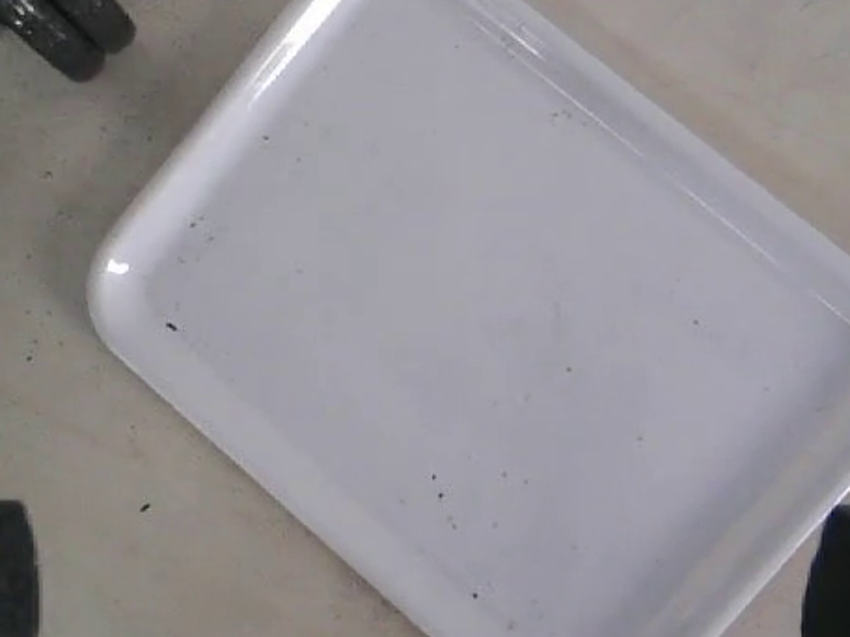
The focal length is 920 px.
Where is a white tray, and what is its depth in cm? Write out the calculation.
Location: (547, 369)
Edges: (219, 98), (780, 565)
Span in the image = √((780 − 219)² + (565 − 98)²) = 730 px
Actual span ≈ 25.7 cm
Distance from the camera = focal length × actual span / span in the image = 920 × 25.7 / 730 = 32.4 cm
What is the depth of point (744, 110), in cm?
32.3
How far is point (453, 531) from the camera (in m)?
0.34
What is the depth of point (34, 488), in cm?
35.9
